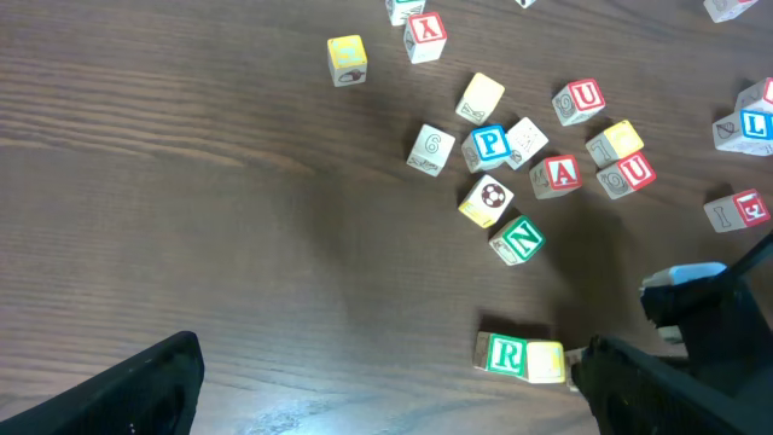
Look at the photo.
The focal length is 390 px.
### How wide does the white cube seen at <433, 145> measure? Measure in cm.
3.0

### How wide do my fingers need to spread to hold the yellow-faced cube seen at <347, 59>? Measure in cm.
3.4

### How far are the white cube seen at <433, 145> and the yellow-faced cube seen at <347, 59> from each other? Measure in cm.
10.6

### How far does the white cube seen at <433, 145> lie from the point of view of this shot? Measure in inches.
13.0

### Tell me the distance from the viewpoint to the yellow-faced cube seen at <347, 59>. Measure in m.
0.340

